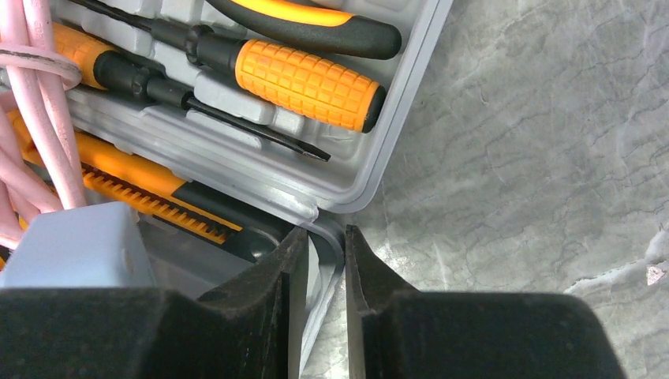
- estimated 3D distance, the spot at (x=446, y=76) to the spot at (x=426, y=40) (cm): 2.2
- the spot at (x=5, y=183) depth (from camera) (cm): 12.8
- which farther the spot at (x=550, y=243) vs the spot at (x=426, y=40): spot at (x=550, y=243)
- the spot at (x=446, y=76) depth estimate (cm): 13.2
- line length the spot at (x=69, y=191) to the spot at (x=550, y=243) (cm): 19.0
